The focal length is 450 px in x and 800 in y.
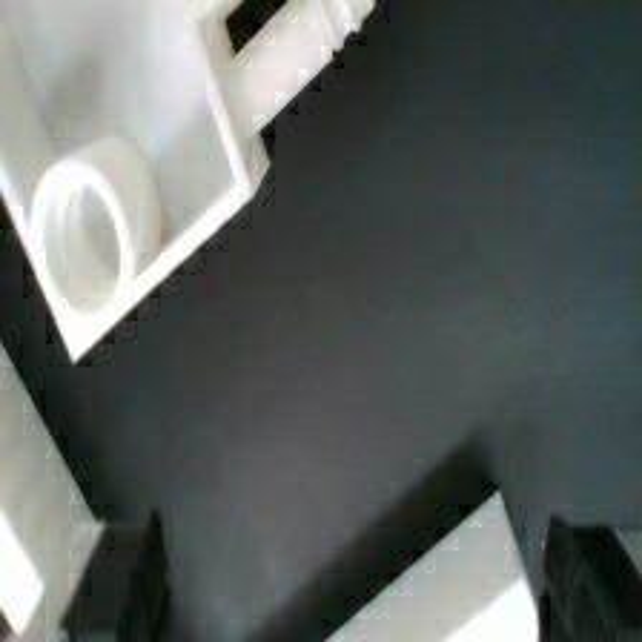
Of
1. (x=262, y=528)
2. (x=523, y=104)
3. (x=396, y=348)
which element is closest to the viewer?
(x=523, y=104)

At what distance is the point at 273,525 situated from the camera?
0.643 ft

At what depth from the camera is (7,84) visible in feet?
0.505

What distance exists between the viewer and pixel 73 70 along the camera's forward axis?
160 mm

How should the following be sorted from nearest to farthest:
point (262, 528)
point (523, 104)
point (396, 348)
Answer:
point (523, 104) → point (396, 348) → point (262, 528)

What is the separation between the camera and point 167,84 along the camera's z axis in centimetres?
15.9

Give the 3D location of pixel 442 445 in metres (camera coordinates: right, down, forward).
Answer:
(0.047, 0.030, 0.183)

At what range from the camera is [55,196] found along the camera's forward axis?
0.147m

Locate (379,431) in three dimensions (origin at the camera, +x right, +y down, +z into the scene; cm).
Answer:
(2.2, 2.6, 18.4)

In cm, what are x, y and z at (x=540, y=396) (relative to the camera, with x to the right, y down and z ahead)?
(8.4, 1.8, 17.7)

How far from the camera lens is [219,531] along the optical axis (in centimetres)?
19.8

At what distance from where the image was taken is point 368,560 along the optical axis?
0.644 ft

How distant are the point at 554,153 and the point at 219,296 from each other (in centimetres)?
12.5

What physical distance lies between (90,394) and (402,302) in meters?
0.129

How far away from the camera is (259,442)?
0.188m

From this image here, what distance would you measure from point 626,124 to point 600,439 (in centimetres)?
6.9

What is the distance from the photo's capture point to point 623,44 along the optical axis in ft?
0.491

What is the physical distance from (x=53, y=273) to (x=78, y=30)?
0.160ft

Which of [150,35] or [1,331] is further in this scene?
[1,331]

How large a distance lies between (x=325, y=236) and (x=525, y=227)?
0.238 ft

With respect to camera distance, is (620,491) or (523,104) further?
(620,491)

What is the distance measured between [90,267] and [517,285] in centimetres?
15.6
